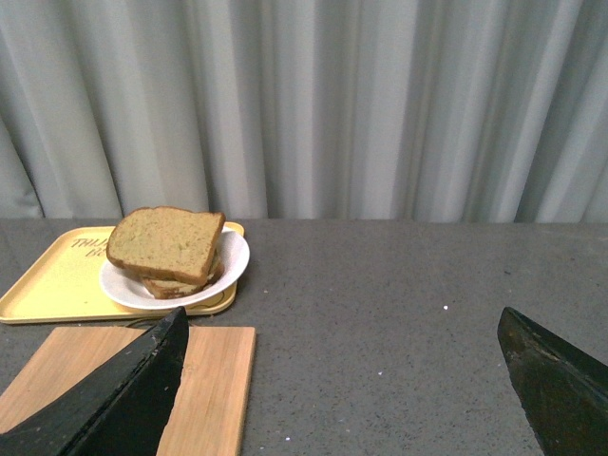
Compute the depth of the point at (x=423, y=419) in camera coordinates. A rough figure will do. 36 cm
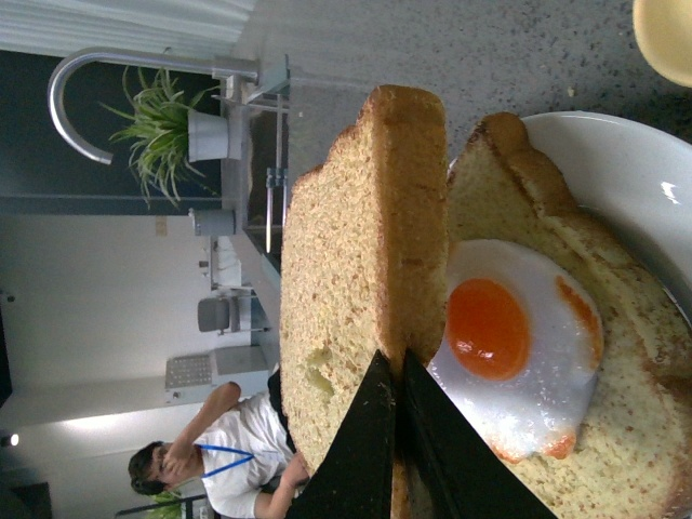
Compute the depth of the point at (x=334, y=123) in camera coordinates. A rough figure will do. 44 cm
